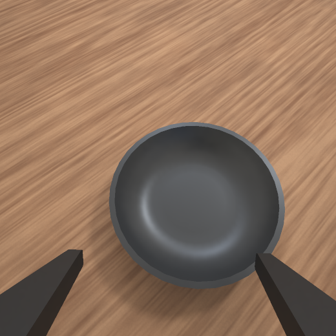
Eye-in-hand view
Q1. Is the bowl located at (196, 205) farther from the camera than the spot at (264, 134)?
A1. nope

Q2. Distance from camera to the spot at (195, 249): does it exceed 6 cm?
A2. yep

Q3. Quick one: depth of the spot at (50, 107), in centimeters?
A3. 18.7

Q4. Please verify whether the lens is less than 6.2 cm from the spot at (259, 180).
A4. nope

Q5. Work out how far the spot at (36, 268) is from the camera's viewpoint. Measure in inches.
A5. 5.3

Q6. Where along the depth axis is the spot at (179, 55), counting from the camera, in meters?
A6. 0.214

